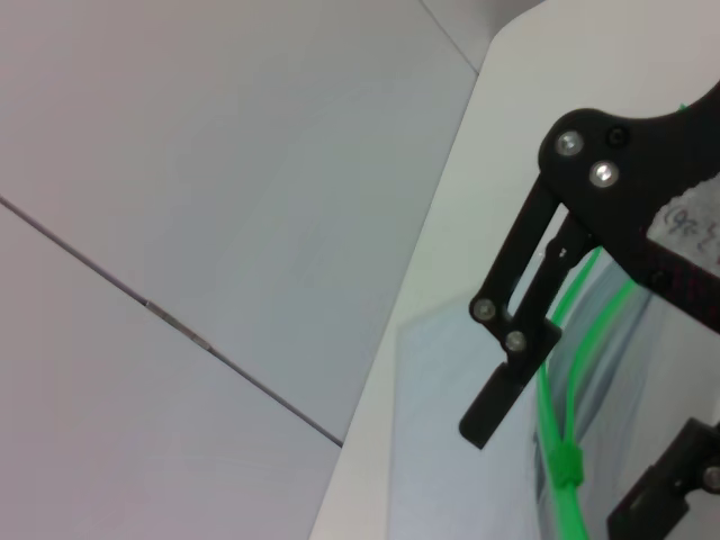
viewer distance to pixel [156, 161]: 40 centimeters
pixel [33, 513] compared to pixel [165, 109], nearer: pixel [33, 513]
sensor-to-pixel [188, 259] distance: 41 centimeters
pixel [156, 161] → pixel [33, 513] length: 20 centimeters
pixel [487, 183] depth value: 56 centimeters
